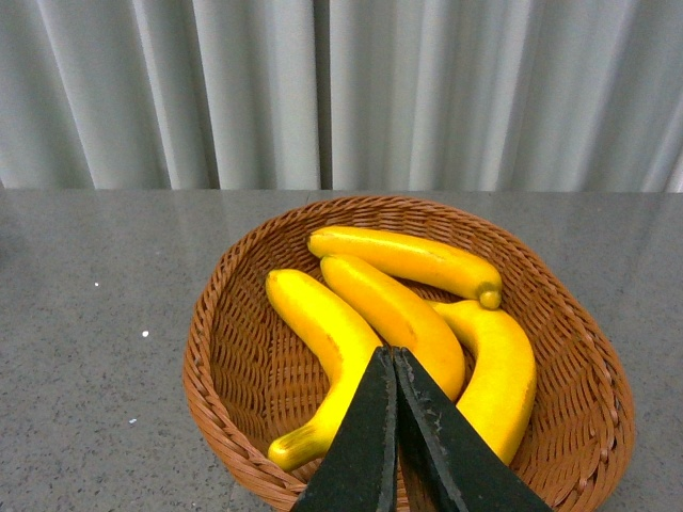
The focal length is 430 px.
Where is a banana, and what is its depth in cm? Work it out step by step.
Location: (442, 266)
Edge pixels: (402, 276), (414, 236)
Size in pixels = √((414 − 402)² + (276 − 236)²) = 42 px
Physical size ≈ 3.8 cm
Distance from the camera = focal length × physical size / size in pixels = 430 × 3.8 / 42 = 38.9 cm
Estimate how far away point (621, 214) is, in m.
0.57
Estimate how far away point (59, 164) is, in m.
0.66
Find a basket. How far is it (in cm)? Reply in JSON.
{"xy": [254, 383], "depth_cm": 28.6}
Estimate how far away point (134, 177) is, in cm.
65.6
